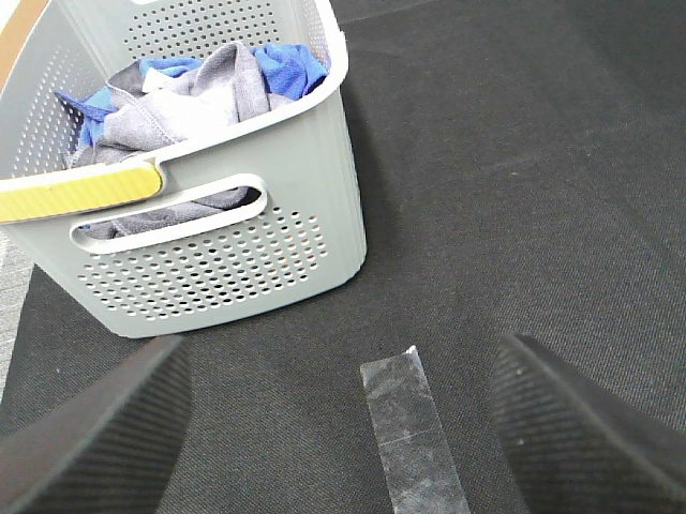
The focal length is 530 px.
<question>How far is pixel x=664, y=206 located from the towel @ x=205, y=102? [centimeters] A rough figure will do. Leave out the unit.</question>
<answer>39</answer>
